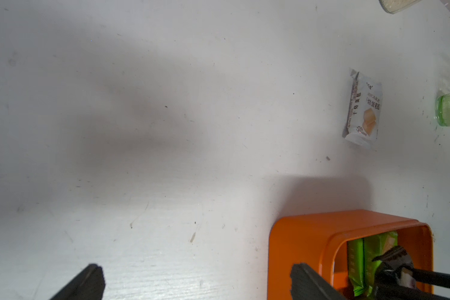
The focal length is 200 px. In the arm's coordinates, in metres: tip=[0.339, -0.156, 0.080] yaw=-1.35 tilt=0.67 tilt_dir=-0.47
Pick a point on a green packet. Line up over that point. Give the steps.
Green packet: pixel (355, 246)
Where the gripper would land: (159, 230)
Offset right in the picture ≈ 0.226 m
Offset up in the picture ≈ -0.044 m
Picture right, in the arm's axes = (cos(yaw), sin(yaw)) = (cos(-1.35), sin(-1.35)) = (0.219, -0.976)
Picture up, in the arm's axes = (-sin(yaw), cos(yaw)) = (0.976, 0.219)
Move = offset right * picture right + offset up * picture up = 0.226 * (0.219, -0.976) + (-0.044) * (0.976, 0.219) = (0.007, -0.230) m
Target = tip + move = (0.339, -0.156) + (0.007, -0.230) = (0.346, -0.386) m
Distance to move = sqrt(0.007^2 + (-0.230)^2) = 0.230 m
Lined up before moving (within 0.02 m)? 0.230 >= 0.02, so no
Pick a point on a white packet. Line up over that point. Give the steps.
White packet: pixel (361, 129)
Where the gripper would land: (159, 230)
Offset right in the picture ≈ 0.247 m
Offset up in the picture ≈ 0.085 m
Picture right, in the arm's axes = (cos(yaw), sin(yaw)) = (cos(-1.35), sin(-1.35)) = (0.219, -0.976)
Picture up, in the arm's axes = (-sin(yaw), cos(yaw)) = (0.976, 0.219)
Move = offset right * picture right + offset up * picture up = 0.247 * (0.219, -0.976) + 0.085 * (0.976, 0.219) = (0.137, -0.222) m
Target = tip + move = (0.339, -0.156) + (0.137, -0.222) = (0.476, -0.378) m
Distance to move = sqrt(0.137^2 + (-0.222)^2) = 0.261 m
Lined up before moving (within 0.02 m)? 0.261 >= 0.02, so no
